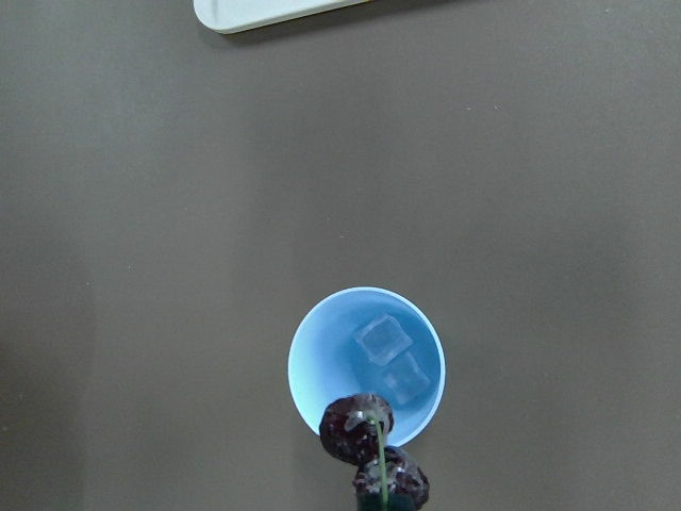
Distance of the point at (527, 322) from the lens? Use a full sentence. Answer: The camera is separated from the point at (527, 322) by 29.2 cm.
Who is nearer to the camera, the point at (1, 138) or the point at (283, 187)? Use a full sentence. Answer: Measured from the camera, the closer of the point at (1, 138) and the point at (283, 187) is the point at (283, 187).
Estimate depth: the point at (162, 77). Use a full sentence. Answer: The z-distance from the camera to the point at (162, 77) is 41.0 cm.
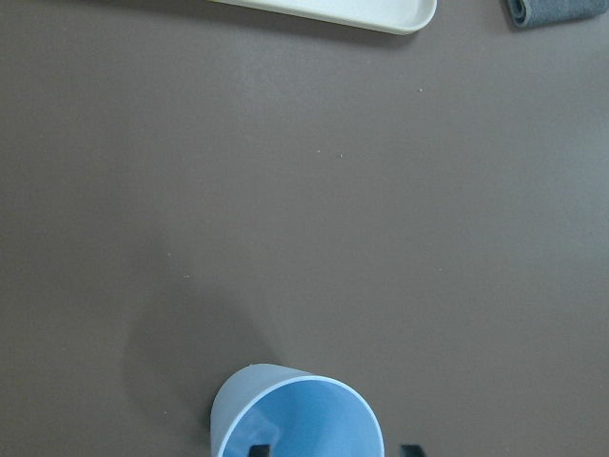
Distance of the point at (481, 133) from the lens? Use a full sentence. Answer: The camera is separated from the point at (481, 133) by 35.3 cm.
Who is nearer to the camera, the point at (568, 289) or the point at (199, 172)? Use a full sentence. Answer: Measured from the camera, the closer of the point at (568, 289) and the point at (199, 172) is the point at (199, 172).
Estimate depth: the point at (394, 128). Use a full sentence. Answer: The z-distance from the camera to the point at (394, 128) is 32.3 cm.
